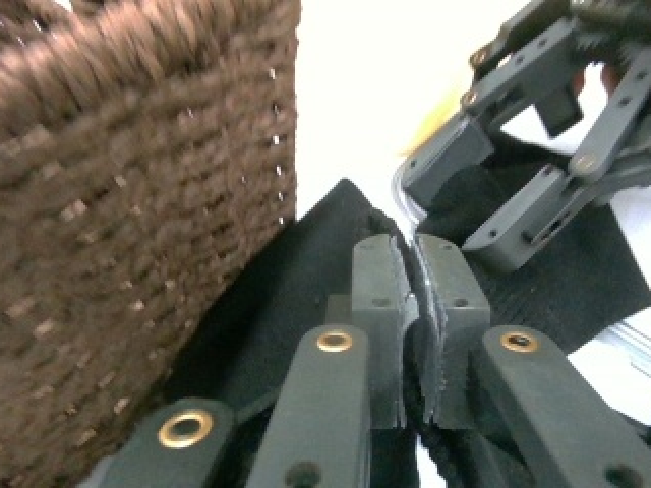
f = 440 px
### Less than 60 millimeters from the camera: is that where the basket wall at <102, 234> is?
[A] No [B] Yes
[A] No

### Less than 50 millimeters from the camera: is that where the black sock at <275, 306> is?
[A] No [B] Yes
[A] No

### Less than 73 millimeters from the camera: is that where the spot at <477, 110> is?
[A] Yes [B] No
[B] No

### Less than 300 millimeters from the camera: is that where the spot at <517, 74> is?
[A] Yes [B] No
[A] Yes

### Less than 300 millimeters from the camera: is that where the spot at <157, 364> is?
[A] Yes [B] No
[A] Yes

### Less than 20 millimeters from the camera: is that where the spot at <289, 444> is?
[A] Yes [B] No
[B] No

